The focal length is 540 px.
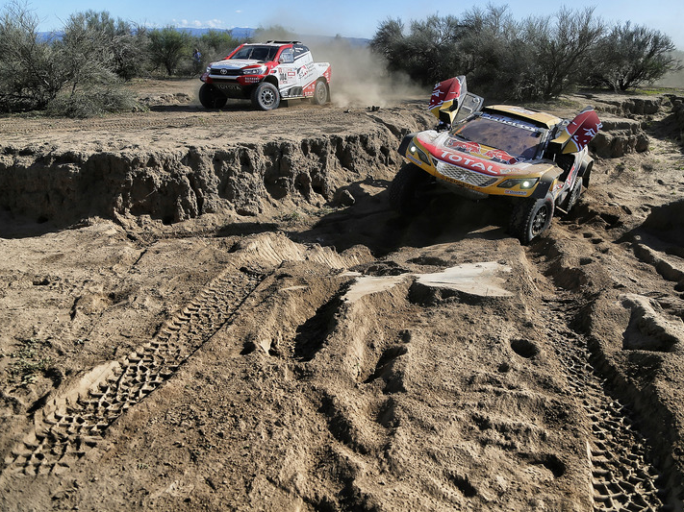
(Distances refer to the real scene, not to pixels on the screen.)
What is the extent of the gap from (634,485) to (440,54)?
2002 cm

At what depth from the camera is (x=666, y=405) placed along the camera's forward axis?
3.84 meters

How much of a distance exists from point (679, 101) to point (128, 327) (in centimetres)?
1881

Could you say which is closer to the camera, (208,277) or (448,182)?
(208,277)

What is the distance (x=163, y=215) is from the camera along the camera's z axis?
770 cm

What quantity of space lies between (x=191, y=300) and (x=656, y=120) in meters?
16.1

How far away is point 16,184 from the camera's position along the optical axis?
753 centimetres

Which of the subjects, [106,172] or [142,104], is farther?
[142,104]

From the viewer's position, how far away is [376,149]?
10805mm

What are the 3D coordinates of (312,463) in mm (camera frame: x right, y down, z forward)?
(-181, 1257, 3297)

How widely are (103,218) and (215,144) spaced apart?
2.06 m

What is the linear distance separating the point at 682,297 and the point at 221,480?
5157mm

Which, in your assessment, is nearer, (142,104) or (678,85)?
(142,104)

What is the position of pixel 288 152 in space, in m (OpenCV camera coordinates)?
(-0.87, -1.68, 8.83)

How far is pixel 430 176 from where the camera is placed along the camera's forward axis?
333 inches

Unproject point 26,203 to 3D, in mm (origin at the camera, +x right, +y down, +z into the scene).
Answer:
(-4364, -732, 7531)

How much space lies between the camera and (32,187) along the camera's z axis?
7.47 metres

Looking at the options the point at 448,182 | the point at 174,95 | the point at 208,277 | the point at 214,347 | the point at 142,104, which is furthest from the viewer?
the point at 174,95

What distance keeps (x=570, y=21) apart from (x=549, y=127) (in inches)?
443

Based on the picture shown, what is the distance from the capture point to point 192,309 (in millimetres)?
5124

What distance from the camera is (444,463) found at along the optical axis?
3.30 m

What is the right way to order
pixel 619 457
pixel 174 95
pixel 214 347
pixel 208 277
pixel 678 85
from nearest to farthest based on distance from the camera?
pixel 619 457 → pixel 214 347 → pixel 208 277 → pixel 174 95 → pixel 678 85

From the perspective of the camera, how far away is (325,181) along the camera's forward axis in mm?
9398
